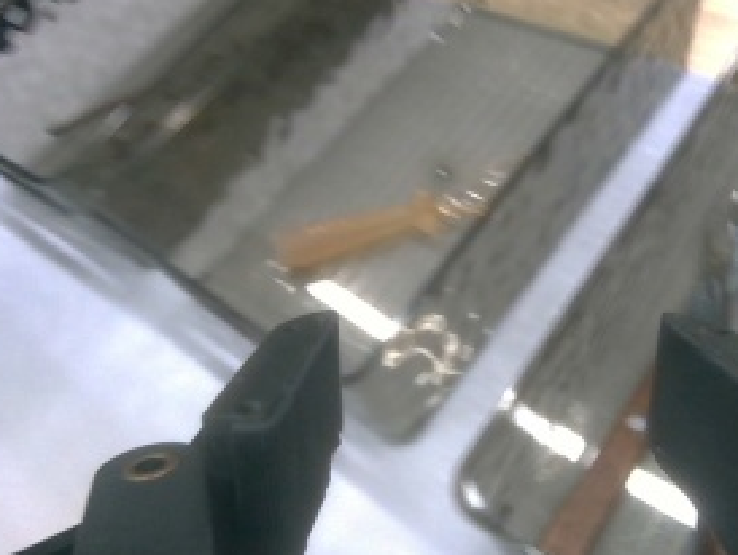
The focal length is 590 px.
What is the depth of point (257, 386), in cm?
7.5
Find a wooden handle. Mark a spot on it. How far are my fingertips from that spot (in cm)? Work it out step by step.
Where the fingertips would meet: pixel (489, 347), depth ≈ 11.2 cm
Wooden handle: pixel (319, 243), depth ≈ 28.8 cm
Forward = object depth - fingertip depth = 28.8 - 11.2 = 17.6 cm
Right of the fingertips ≈ -7.0 cm
Down from the fingertips ≈ -4.0 cm
Straight-line distance = sqrt(forward^2 + right^2 + down^2) = sqrt(17.6^2 + (-7.0)^2 + (-4.0)^2) = 19.4 cm
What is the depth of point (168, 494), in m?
0.061
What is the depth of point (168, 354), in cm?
29.0
